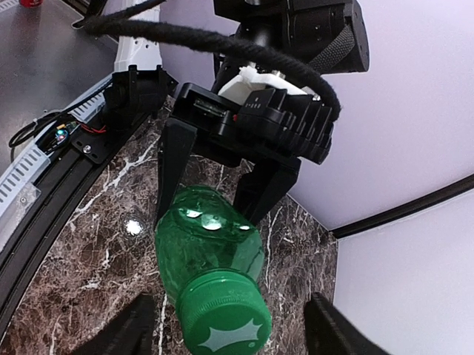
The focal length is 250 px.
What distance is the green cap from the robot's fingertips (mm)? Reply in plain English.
It measures 30 millimetres.

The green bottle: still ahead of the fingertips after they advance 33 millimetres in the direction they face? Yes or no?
no

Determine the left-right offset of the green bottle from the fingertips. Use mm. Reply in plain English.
Estimate: 9 millimetres to the left.

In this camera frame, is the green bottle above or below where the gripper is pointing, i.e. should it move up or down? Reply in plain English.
The answer is up.

